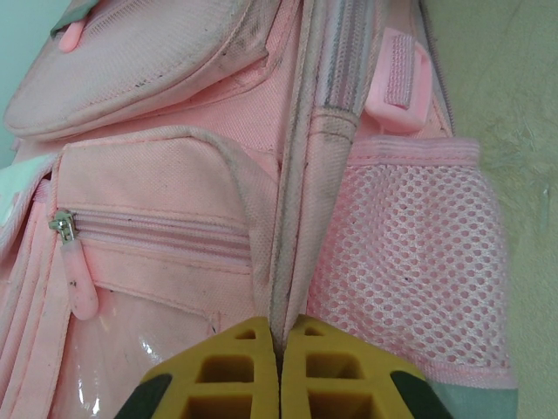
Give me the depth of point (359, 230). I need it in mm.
105 mm.
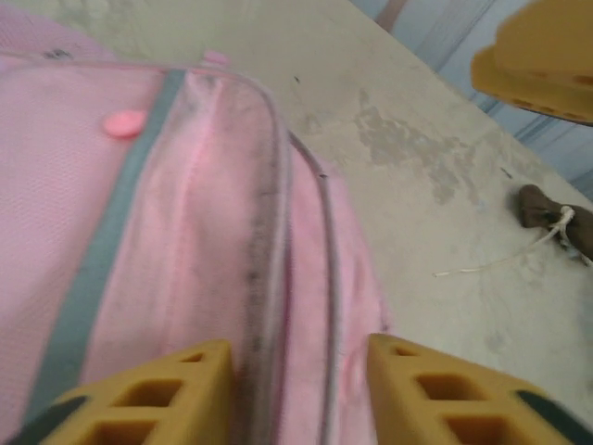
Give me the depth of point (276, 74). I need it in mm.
411 mm.
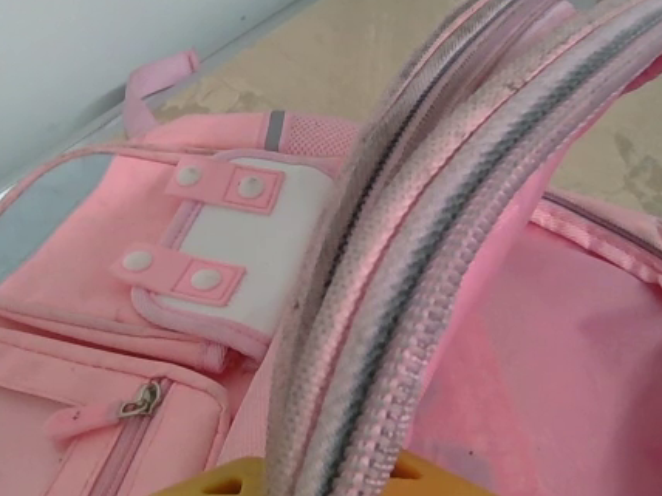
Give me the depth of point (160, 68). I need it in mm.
502 mm.
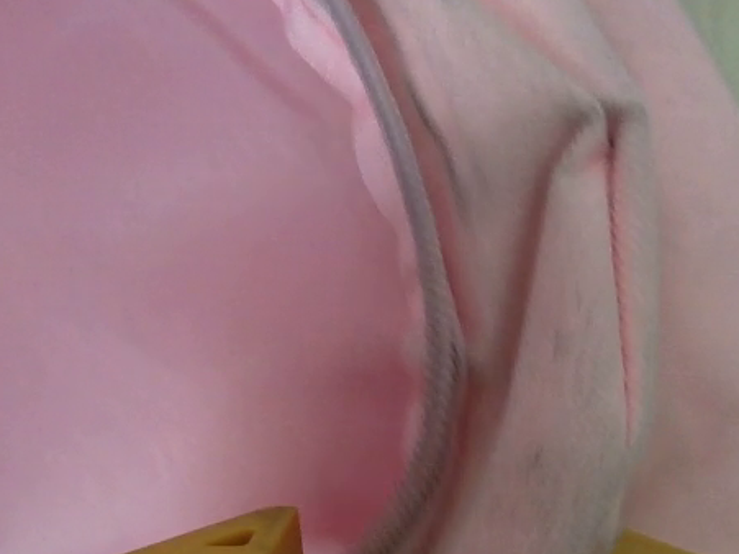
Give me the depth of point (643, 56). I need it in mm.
125 mm.
